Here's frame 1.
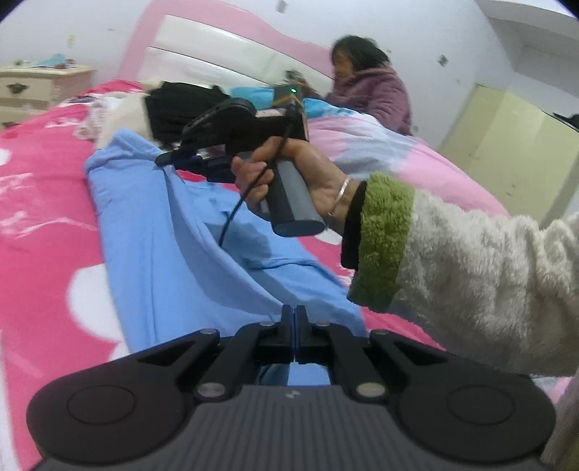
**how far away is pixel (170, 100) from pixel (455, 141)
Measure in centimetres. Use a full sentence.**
Going straight from pixel (455, 141) to pixel (170, 100) covers 190.8 cm.

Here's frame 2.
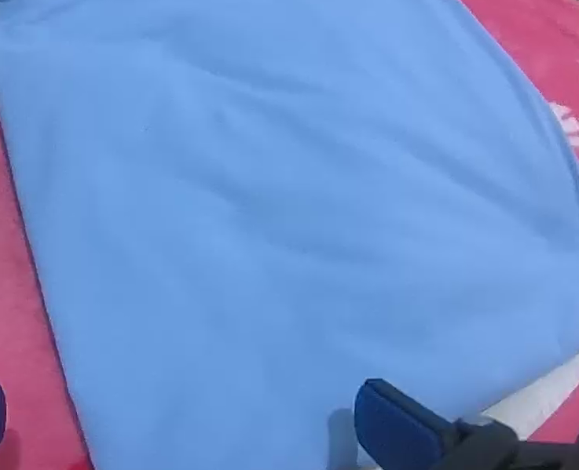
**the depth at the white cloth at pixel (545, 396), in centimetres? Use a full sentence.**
The picture puts the white cloth at pixel (545, 396) at a depth of 20.8 cm.

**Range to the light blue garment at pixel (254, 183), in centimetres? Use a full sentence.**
From the viewpoint of this photo, the light blue garment at pixel (254, 183) is 21.3 cm away.

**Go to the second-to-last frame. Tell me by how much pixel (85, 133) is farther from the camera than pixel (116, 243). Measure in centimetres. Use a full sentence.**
Compared with pixel (116, 243), pixel (85, 133) is farther from the lens by 16.7 cm.

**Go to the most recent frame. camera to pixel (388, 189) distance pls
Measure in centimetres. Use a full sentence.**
The distance between the camera and pixel (388, 189) comes out to 22.3 cm.

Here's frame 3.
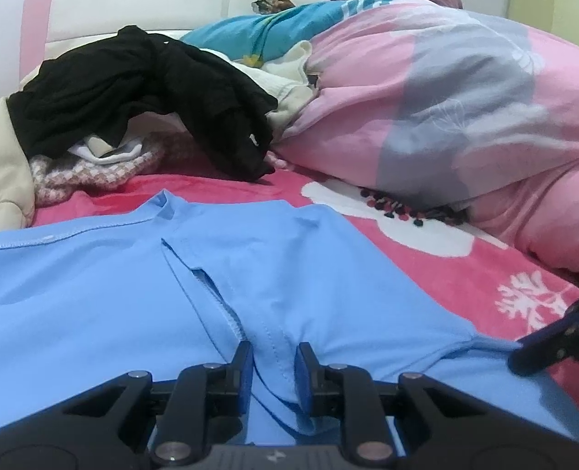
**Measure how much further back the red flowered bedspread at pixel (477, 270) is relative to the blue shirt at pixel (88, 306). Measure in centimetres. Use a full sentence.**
The depth gap between the blue shirt at pixel (88, 306) and the farther red flowered bedspread at pixel (477, 270) is 9.0 cm.

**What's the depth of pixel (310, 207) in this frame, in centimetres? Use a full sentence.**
Pixel (310, 207) lies at roughly 29.3 cm from the camera.

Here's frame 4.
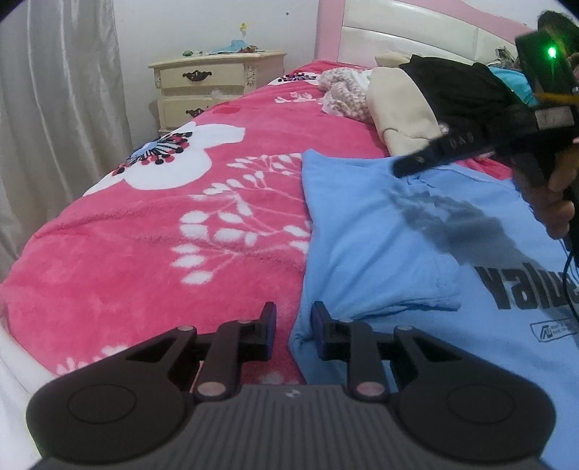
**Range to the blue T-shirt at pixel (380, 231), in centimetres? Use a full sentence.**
The distance from the camera to the blue T-shirt at pixel (380, 231) is 20.2 cm.

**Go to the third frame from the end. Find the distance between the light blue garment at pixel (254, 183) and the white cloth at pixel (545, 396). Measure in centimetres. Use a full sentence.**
Measured in 3D, the distance from the light blue garment at pixel (254, 183) to the white cloth at pixel (545, 396) is 14.1 cm.

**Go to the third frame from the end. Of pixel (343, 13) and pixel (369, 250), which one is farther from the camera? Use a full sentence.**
Between pixel (369, 250) and pixel (343, 13), the one lying at greater depth is pixel (343, 13).

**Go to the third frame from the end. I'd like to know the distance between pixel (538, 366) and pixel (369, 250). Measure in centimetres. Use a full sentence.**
The actual distance between pixel (538, 366) and pixel (369, 250) is close to 8.1 cm.

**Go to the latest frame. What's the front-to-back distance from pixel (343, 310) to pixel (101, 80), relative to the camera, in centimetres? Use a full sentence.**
The offset in depth of pixel (101, 80) relative to pixel (343, 310) is 68.8 cm.

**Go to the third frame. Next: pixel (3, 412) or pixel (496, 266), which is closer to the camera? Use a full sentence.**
Comparing pixel (3, 412) with pixel (496, 266), the nearer to the camera is pixel (3, 412).

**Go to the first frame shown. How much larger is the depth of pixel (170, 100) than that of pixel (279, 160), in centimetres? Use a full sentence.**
The extra depth of pixel (170, 100) over pixel (279, 160) is 23.5 cm.

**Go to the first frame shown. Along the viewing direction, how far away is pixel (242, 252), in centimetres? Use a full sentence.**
The camera sees pixel (242, 252) at a depth of 32.8 cm.

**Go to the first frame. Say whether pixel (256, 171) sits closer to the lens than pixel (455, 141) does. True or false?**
True

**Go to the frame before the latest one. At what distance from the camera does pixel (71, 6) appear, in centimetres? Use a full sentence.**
From the look of it, pixel (71, 6) is 79.3 cm from the camera.

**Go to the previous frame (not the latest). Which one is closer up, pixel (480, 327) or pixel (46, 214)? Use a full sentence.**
Comparing pixel (480, 327) with pixel (46, 214), the nearer to the camera is pixel (480, 327).

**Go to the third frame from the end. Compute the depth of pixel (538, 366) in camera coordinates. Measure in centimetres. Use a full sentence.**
From where the picture was taken, pixel (538, 366) is about 20.5 cm away.

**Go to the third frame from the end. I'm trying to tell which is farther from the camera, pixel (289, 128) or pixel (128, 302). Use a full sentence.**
Seen from the camera, of pixel (289, 128) and pixel (128, 302) the further one is pixel (289, 128).

